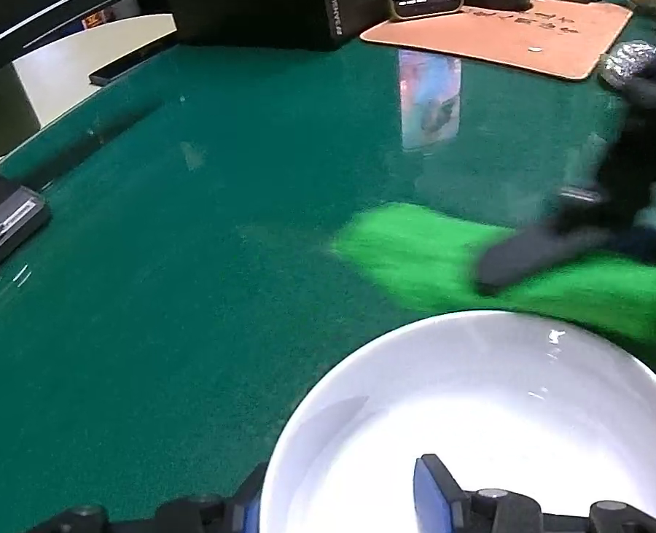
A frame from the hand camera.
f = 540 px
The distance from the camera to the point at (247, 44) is 521 mm.
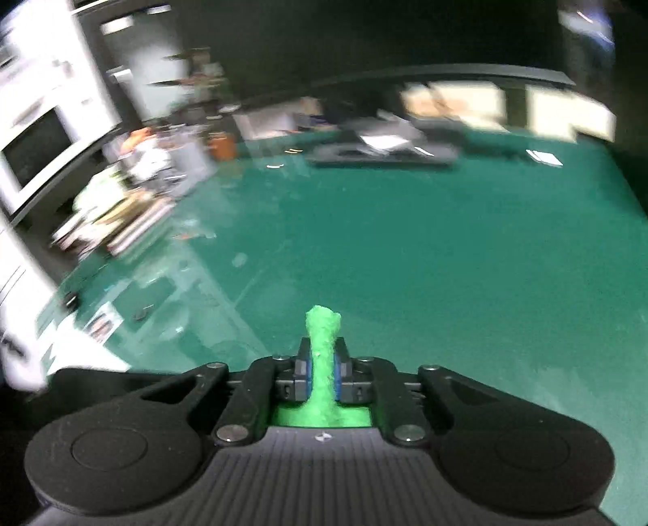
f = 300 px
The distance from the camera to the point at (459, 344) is 183 mm.
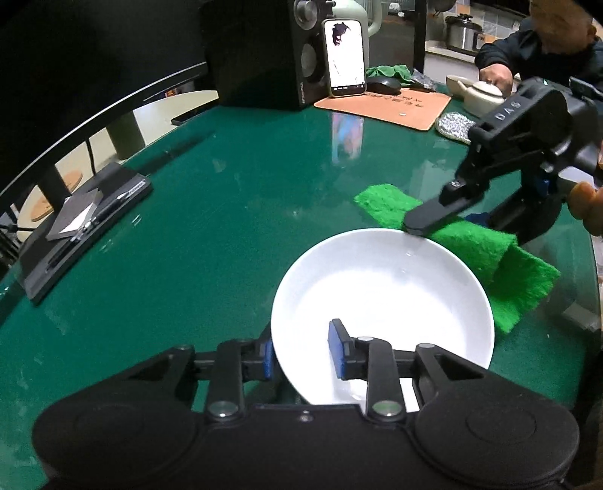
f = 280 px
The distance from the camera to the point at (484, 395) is 58 mm.
